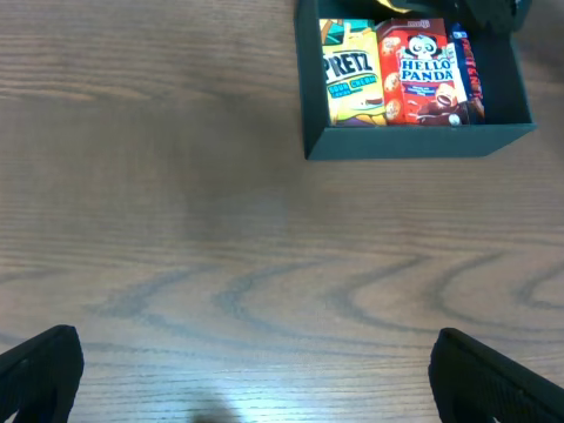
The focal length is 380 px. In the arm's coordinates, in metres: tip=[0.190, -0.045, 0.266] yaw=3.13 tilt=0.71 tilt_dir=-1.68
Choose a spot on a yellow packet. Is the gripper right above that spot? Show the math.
Yellow packet: pixel (348, 34)
Going straight down, the gripper lands at: (227, 318)
Error right in the picture ≈ 0.123 m
Error up in the picture ≈ 0.295 m
Picture right, in the arm's axes = (cos(yaw), sin(yaw)) = (cos(3.13), sin(3.13)) = (-1.000, 0.012)
Picture up, in the arm's axes = (-sin(yaw), cos(yaw)) = (-0.012, -1.000)
Move = error right · picture right + error up · picture up = 0.123 · (-1.000, 0.012) + 0.295 · (-0.012, -1.000) = (-0.127, -0.294) m
Goal = tip + move = (0.190, -0.045) + (-0.127, -0.294) = (0.063, -0.339) m
Length of the move = √((-0.127)² + (-0.294)²) = 0.320 m
Lined up (within 0.02 m)? 0.320 ≥ 0.02, so no
